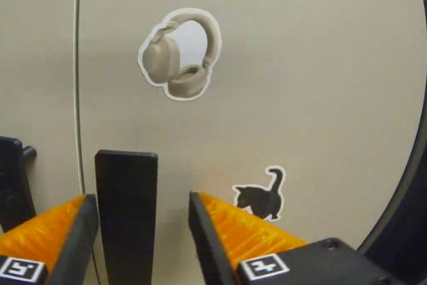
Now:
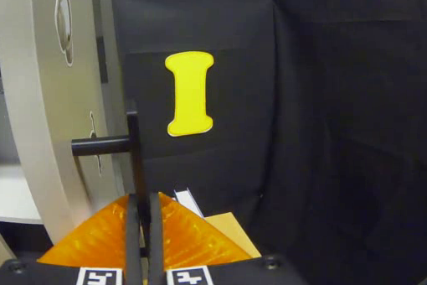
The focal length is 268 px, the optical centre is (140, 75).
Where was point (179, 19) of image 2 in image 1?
hidden
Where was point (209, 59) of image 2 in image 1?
hidden
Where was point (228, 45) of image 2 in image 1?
hidden
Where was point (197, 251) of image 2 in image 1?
on the gripper
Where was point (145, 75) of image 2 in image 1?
hidden
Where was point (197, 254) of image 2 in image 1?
on the gripper
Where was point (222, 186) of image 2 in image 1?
hidden
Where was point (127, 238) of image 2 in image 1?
on the gripper
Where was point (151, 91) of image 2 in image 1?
hidden
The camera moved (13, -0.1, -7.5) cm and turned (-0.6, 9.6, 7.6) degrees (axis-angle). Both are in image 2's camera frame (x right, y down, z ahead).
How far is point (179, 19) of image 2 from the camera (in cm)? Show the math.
Match in image 1: hidden, so can't triangulate
Estimated depth ~ 80.8 cm
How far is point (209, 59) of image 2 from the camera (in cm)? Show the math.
Match in image 1: hidden, so can't triangulate
Estimated depth ~ 82.9 cm
